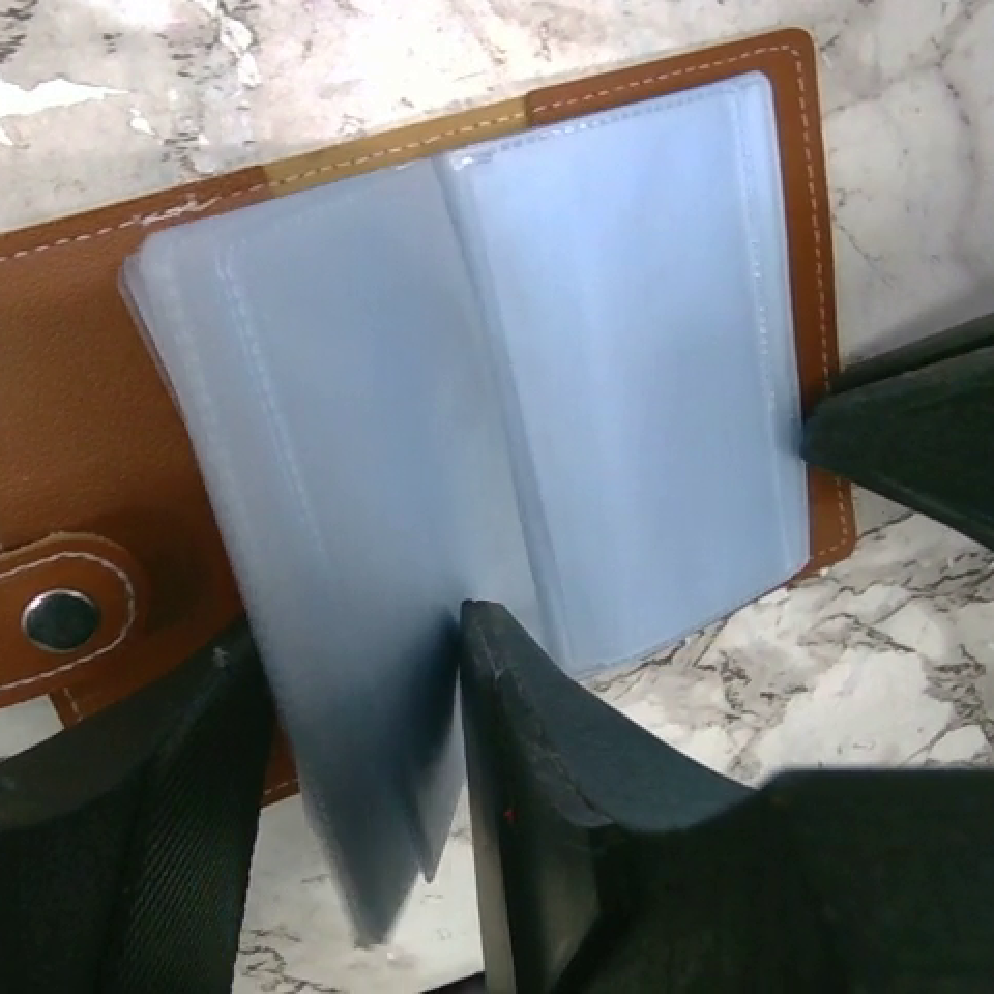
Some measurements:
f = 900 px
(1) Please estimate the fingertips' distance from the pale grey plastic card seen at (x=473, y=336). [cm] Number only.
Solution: 5.0
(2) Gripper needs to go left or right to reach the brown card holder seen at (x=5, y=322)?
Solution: left
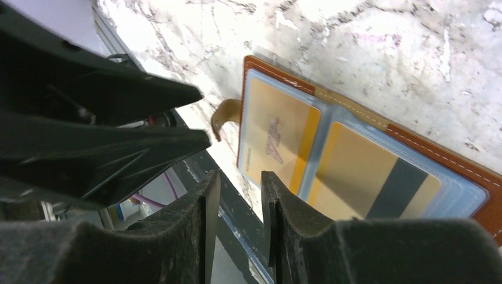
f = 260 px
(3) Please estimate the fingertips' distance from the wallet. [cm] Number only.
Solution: 6.6
